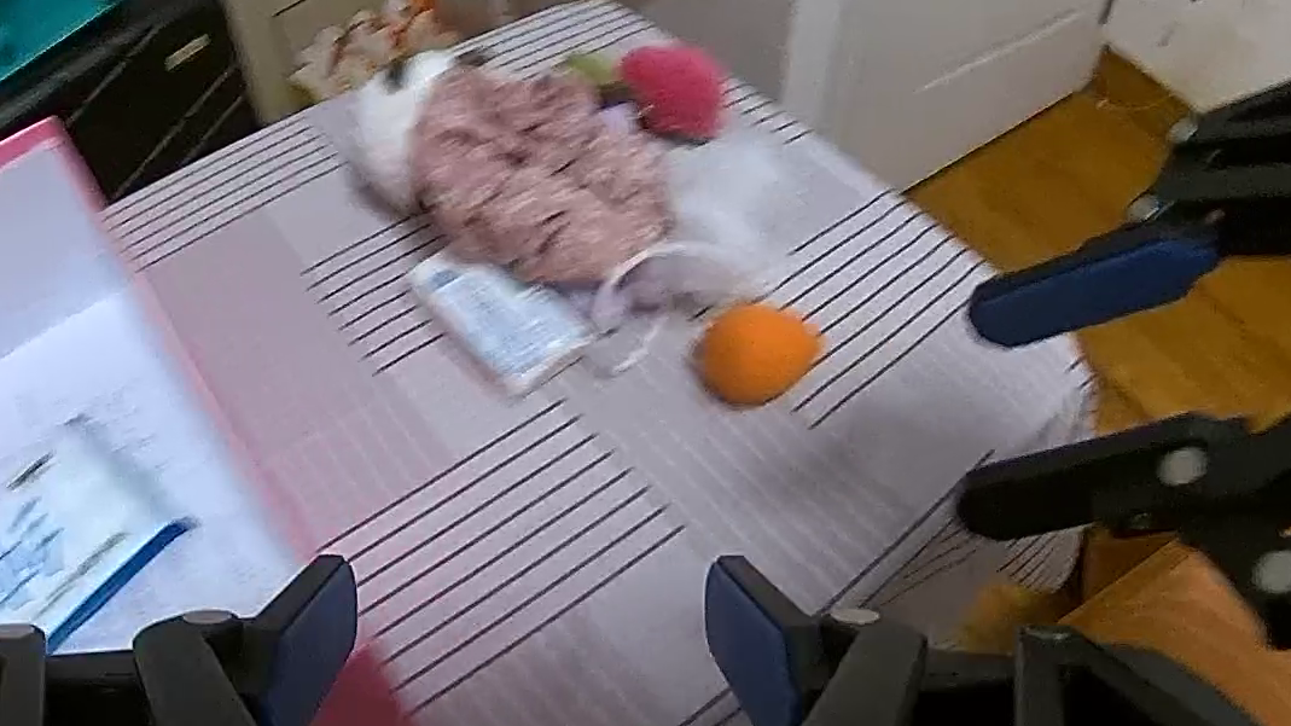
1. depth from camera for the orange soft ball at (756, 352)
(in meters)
Close to 0.340m.
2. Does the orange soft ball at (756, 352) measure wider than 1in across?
yes
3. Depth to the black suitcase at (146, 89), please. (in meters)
I'd estimate 0.864m.
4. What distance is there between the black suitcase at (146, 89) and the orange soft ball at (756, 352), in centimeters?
76.9cm
